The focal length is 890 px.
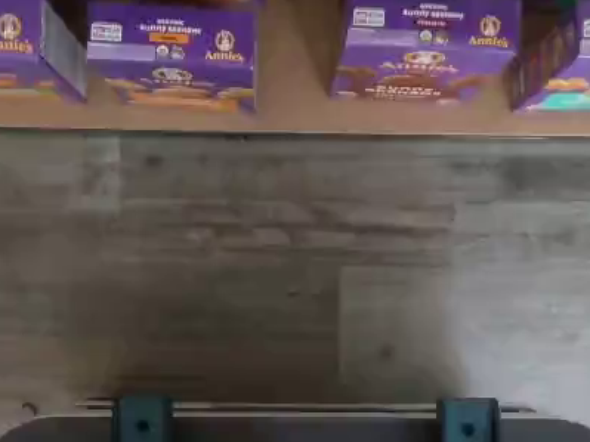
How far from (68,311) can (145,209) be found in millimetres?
145

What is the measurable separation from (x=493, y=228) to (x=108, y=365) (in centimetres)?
45.6

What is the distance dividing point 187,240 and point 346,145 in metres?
0.208

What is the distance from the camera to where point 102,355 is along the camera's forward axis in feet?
3.239

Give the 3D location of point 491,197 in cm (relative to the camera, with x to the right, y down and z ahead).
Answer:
(21.7, -2.5, 100.7)

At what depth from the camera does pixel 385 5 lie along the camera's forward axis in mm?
731

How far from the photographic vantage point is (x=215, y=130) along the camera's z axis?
93.7 centimetres

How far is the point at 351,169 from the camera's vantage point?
3.302 feet

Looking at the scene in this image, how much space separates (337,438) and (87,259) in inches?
17.19

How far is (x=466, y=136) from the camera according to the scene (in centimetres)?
96.6

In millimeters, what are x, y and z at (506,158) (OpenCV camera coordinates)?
(233, -68, 1011)

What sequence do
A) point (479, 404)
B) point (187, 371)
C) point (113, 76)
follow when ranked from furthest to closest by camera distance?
point (187, 371)
point (113, 76)
point (479, 404)

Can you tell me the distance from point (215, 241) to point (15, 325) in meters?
0.246

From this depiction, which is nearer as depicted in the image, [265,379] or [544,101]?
[544,101]

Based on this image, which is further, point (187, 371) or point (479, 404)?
point (187, 371)

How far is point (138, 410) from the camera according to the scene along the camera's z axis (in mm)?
632

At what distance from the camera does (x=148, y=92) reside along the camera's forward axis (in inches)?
33.20

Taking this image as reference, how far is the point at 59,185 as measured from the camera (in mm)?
997

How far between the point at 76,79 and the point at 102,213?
0.622 ft

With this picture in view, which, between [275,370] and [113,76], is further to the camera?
[275,370]

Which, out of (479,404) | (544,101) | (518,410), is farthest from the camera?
(544,101)

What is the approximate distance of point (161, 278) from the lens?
99.4 centimetres

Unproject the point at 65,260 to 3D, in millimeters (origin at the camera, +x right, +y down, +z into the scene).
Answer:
(-259, 45, 993)
